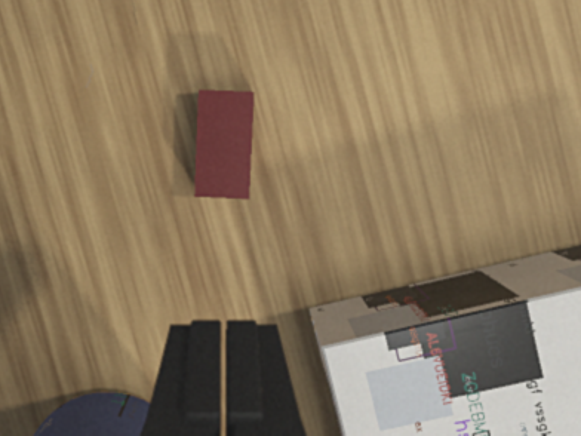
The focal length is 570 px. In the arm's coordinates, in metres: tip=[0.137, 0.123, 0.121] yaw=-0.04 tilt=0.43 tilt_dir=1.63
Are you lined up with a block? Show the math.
Block: pixel (224, 144)
Where the gripper would land: (237, 225)
Offset right in the picture ≈ -0.005 m
Offset up in the picture ≈ 0.035 m
Picture right, in the arm's axes = (cos(yaw), sin(yaw)) = (cos(-0.04), sin(-0.04)) = (0.999, -0.040)
Picture up, in the arm's axes = (-sin(yaw), cos(yaw)) = (0.040, 0.999)
Move = offset right * picture right + offset up * picture up = -0.005 * (0.999, -0.040) + 0.035 * (0.040, 0.999) = (-0.004, 0.035) m
New position = tip + move = (0.137, 0.123) + (-0.004, 0.035) = (0.133, 0.158) m
Distance to move = sqrt((-0.004)^2 + 0.035^2) = 0.035 m
Lined up (within 0.02 m)? 0.035 >= 0.02, so no
